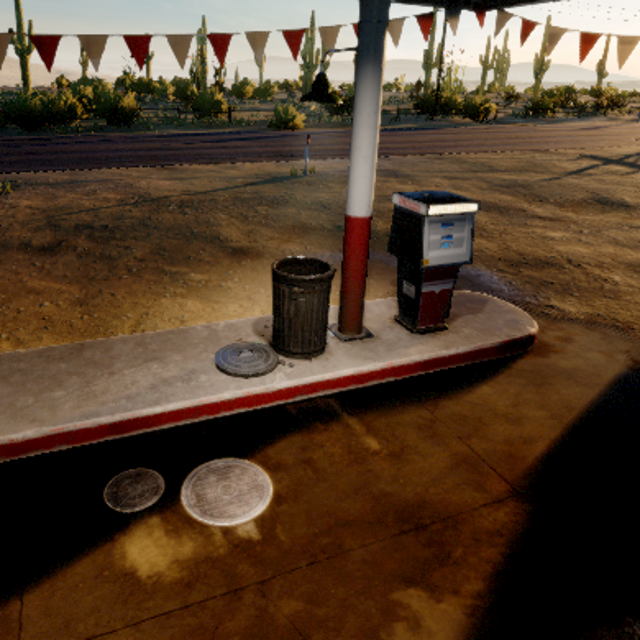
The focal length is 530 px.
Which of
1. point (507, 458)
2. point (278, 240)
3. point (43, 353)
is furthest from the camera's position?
point (278, 240)

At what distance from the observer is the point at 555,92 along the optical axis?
56848 millimetres

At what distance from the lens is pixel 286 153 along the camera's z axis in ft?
56.0

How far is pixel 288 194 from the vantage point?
12031mm

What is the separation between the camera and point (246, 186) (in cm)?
1265

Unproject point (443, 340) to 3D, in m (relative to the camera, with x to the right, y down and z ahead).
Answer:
(1.36, 0.19, 6.03)

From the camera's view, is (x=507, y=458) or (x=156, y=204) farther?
(x=156, y=204)

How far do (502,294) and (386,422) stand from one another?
3.92 m

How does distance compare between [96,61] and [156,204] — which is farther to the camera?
[156,204]

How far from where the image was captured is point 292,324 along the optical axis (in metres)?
5.24

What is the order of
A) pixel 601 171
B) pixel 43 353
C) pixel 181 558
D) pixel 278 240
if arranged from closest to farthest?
pixel 181 558, pixel 43 353, pixel 278 240, pixel 601 171

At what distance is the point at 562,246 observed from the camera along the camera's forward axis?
9.94m

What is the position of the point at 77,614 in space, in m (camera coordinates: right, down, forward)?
(-1.37, 1.63, 3.12)

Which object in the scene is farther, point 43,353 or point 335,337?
point 335,337

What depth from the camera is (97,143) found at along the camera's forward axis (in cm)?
1810

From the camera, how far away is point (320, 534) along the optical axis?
377 centimetres

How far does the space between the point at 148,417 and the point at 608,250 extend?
29.0 feet

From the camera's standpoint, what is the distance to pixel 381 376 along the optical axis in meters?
5.50

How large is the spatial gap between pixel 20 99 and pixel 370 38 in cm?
2211

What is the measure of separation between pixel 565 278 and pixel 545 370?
10.5 feet

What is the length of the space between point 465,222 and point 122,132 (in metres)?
20.9

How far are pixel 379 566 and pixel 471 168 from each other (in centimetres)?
1487

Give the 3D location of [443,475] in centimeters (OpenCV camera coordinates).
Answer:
(95, 117, 438)
